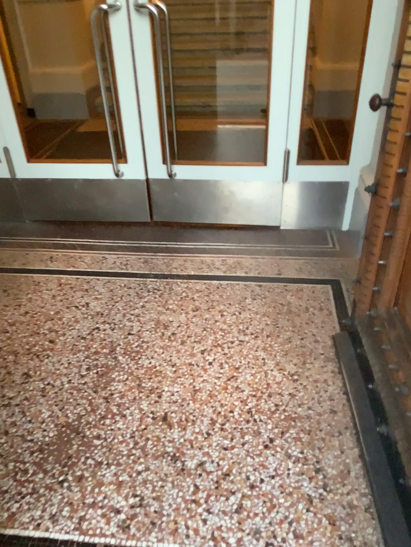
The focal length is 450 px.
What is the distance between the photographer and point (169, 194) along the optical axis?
288 cm

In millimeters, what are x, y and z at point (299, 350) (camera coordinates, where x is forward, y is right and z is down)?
(1966, 414, 361)

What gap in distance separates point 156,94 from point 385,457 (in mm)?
2129

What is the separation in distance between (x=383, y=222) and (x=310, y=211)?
4.40ft

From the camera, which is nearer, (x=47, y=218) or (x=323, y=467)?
(x=323, y=467)

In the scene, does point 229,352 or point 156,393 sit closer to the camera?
point 156,393

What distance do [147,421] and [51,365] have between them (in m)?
0.54

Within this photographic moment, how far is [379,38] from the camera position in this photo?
7.58 feet

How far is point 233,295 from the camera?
232 cm

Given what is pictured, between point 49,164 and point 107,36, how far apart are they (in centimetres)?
85

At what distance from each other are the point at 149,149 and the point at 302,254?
1.10m

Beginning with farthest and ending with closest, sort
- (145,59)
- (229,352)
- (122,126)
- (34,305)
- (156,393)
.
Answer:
(122,126) > (145,59) > (34,305) > (229,352) > (156,393)

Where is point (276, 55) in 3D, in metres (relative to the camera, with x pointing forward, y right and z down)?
(2.36, 0.37, -1.11)

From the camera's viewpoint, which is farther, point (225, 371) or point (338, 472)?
point (225, 371)

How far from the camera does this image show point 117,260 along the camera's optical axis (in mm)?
2625

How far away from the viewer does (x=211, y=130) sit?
4598 millimetres

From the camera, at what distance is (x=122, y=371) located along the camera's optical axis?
1.90 meters

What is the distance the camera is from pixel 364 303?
1.65 meters

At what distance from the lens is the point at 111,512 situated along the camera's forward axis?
1.40 m

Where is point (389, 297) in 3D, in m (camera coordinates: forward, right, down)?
(1.51, 0.62, 0.10)

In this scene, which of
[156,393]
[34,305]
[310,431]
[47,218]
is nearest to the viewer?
[310,431]

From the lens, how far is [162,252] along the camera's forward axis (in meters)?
2.69

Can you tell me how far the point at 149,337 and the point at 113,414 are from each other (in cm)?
44
